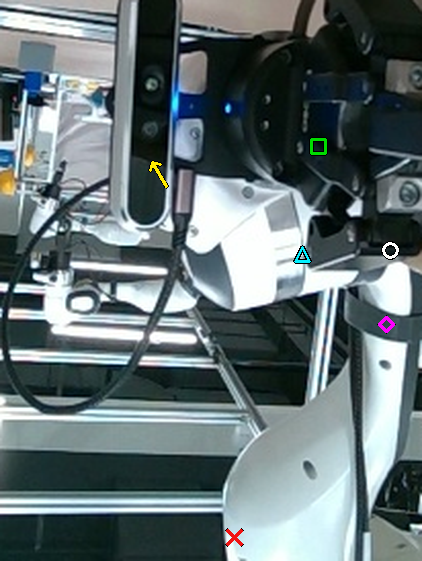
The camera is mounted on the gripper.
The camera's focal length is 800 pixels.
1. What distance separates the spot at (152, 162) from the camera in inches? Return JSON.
{"result_in": 12.1}
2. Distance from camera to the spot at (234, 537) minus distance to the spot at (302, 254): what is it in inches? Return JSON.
{"result_in": 7.1}
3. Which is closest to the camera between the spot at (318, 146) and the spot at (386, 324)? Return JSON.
{"result": "spot at (318, 146)"}
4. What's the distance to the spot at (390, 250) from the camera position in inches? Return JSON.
{"result_in": 10.9}
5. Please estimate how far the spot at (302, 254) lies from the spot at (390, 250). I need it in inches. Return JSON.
{"result_in": 4.0}
